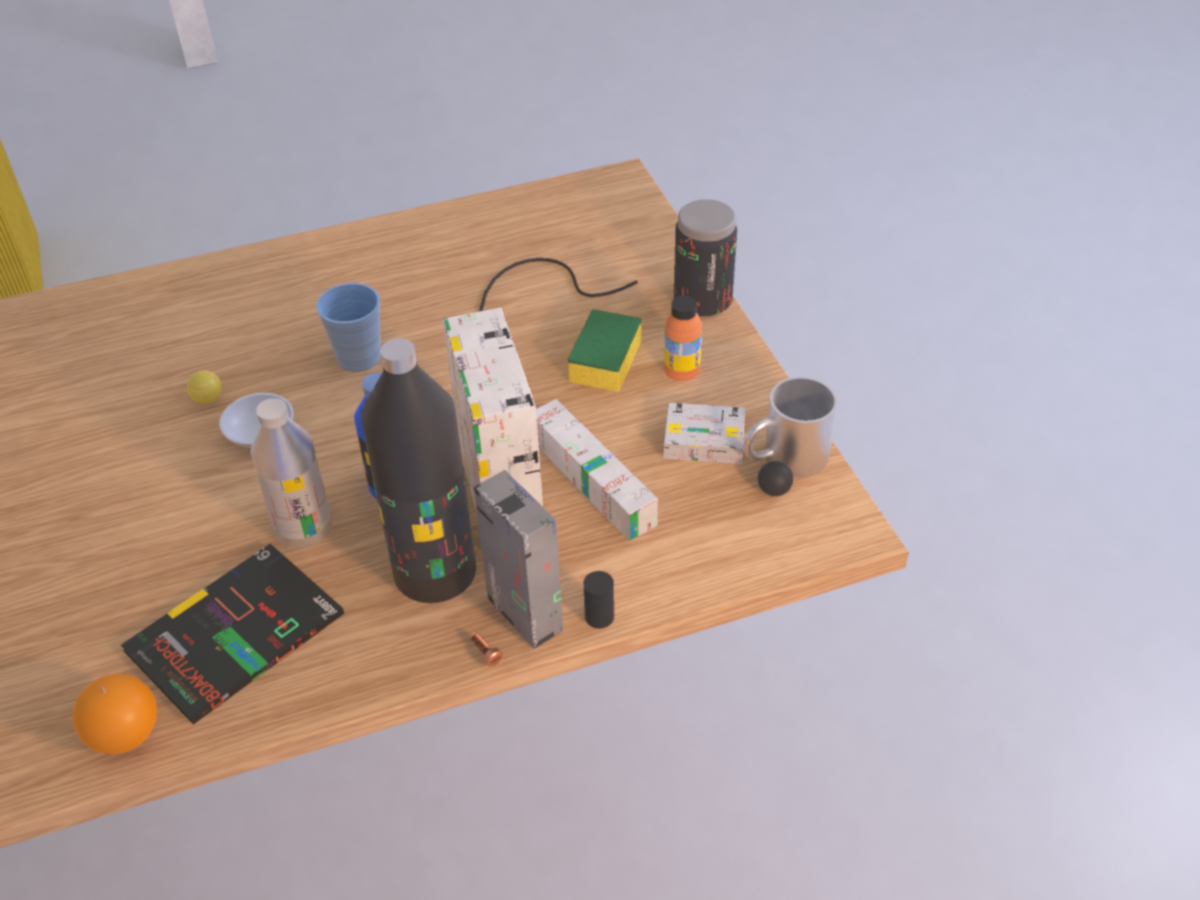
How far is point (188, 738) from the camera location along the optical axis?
126.8 cm

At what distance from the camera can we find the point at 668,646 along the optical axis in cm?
221.9

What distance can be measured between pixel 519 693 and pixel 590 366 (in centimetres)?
77.6

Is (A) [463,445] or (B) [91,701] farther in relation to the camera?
(A) [463,445]

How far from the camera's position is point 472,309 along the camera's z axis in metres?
1.706

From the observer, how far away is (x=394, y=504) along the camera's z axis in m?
1.272

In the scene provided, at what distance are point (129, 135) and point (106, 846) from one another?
78.39 inches

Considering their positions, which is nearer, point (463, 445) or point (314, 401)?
point (463, 445)

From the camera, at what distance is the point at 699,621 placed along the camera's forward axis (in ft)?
4.480

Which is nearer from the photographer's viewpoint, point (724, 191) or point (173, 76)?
point (724, 191)

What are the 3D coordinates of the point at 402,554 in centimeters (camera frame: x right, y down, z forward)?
(-19.7, 10.4, 132.7)

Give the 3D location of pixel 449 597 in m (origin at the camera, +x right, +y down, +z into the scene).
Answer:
(-0.156, 0.153, 1.375)

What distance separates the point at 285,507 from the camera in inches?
54.47

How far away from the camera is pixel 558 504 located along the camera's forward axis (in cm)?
146.8

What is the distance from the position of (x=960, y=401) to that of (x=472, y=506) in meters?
1.438

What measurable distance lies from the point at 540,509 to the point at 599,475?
21.3cm

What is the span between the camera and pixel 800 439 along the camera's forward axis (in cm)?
144.7
